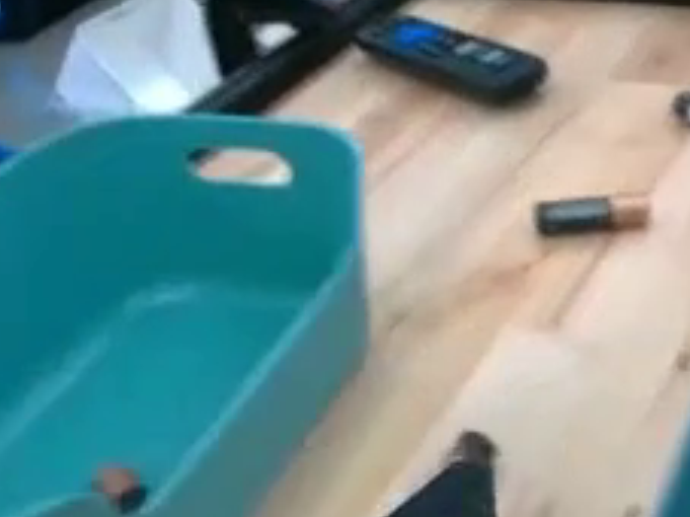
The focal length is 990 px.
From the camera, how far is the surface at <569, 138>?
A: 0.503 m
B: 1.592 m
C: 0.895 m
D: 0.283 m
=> A
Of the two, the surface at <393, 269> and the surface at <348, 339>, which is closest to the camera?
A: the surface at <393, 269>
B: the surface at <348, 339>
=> B
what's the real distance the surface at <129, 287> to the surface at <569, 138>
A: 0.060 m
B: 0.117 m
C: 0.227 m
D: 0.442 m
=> C
